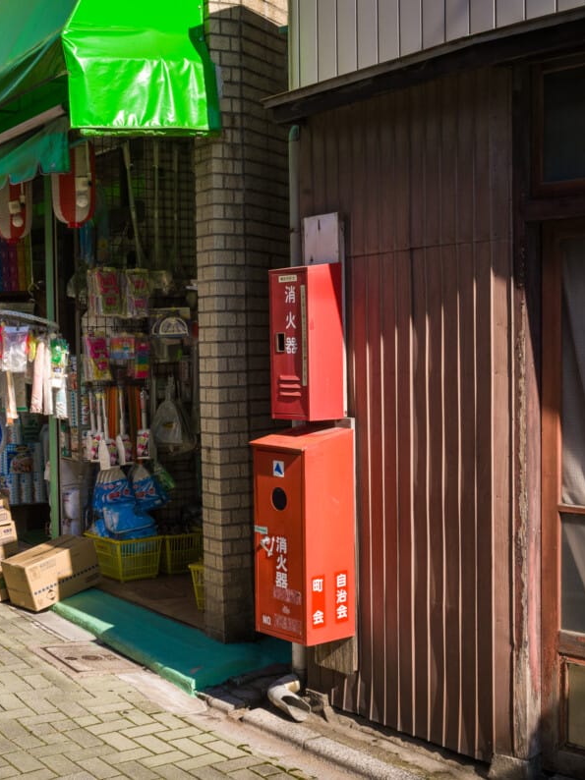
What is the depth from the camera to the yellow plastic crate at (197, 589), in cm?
700.0
